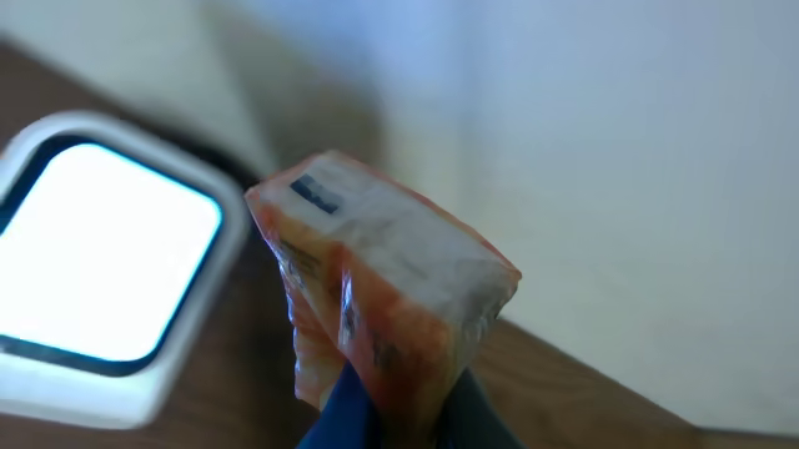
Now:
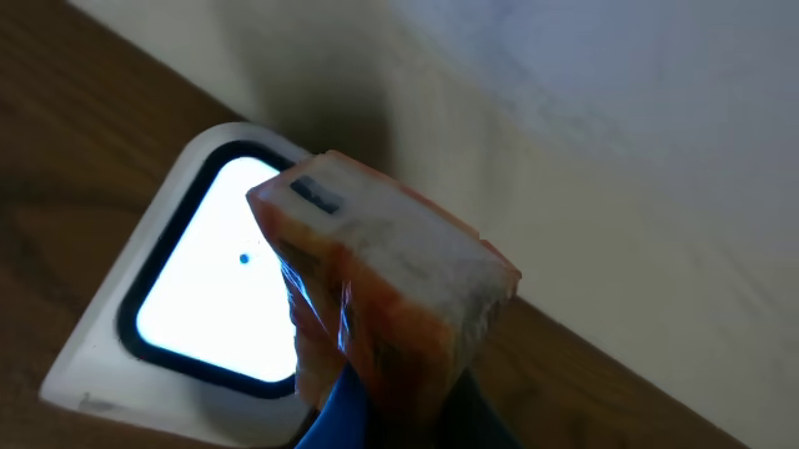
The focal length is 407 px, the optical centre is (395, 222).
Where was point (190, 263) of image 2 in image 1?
[24, 247]
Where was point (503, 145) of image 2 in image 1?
[378, 128]
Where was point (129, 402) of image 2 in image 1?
out of view
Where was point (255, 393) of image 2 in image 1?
[105, 372]
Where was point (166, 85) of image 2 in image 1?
[48, 75]
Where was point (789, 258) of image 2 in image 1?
[657, 232]
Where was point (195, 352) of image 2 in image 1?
[34, 334]
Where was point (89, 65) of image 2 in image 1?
out of view
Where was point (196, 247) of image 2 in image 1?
[31, 231]
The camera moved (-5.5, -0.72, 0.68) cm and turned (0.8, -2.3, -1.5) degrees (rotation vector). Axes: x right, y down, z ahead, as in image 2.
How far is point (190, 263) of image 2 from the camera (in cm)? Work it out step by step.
Same point in image 1: (24, 247)
Lens distortion: small
With the camera's turn undone = (24, 247) rotated by (-0.8, 2.3, 1.5) degrees = (52, 243)
Parallax in x = 52 − 190 = -138 px
Pixels from centre = 52 − 395 = -343 px
Depth = (focal length × move right − pixels from centre × move ahead) ÷ parallax = (407 × (-5.5) − (-343) × 0.68) ÷ (-138) = (-2238.5 − (-233.24)) ÷ (-138) = -2005.26 ÷ (-138) = 14.5 cm
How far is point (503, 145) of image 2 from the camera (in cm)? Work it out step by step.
Same point in image 1: (378, 128)
Lens distortion: small
With the camera's turn undone = (378, 128) rotated by (-0.8, 2.3, 1.5) degrees = (397, 134)
Parallax in x = 397 − 503 = -106 px
Pixels from centre = 397 − 395 = 2 px
Depth = (focal length × move right − pixels from centre × move ahead) ÷ parallax = (407 × (-5.5) − 2 × 0.68) ÷ (-106) = (-2238.5 − 1.36) ÷ (-106) = -2239.86 ÷ (-106) = 21.1 cm
